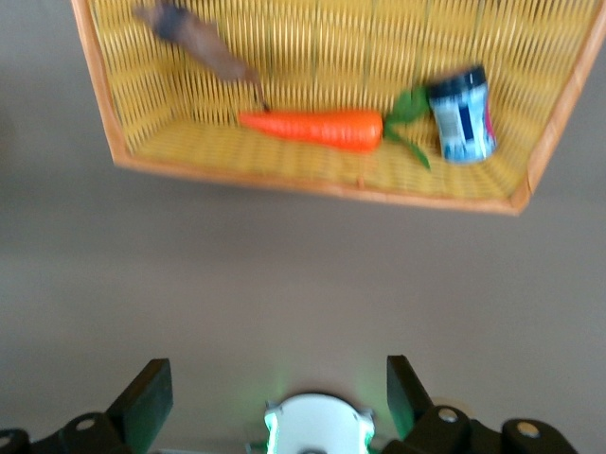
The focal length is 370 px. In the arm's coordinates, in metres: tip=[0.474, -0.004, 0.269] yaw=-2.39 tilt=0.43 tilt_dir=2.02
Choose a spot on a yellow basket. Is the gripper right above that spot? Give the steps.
Yellow basket: pixel (323, 54)
Spot straight below the gripper: (320, 179)
Error right in the image ≈ -0.004 m
Error up in the image ≈ 0.104 m
Image right, in the arm's axes = (cos(yaw), sin(yaw)) = (cos(-2.39), sin(-2.39)) = (-0.731, -0.683)
Image up, in the arm's axes = (-sin(yaw), cos(yaw)) = (0.683, -0.731)
Move = error right × image right + error up × image up = -0.004 × (-0.731, -0.683) + 0.104 × (0.683, -0.731) = (0.074, -0.073) m
New position = tip + move = (0.474, -0.004) + (0.074, -0.073) = (0.548, -0.077) m
Distance to move = √(0.074² + (-0.073)²) = 0.104 m
Lined up (within 0.02 m)? 0.104 ≥ 0.02, so no
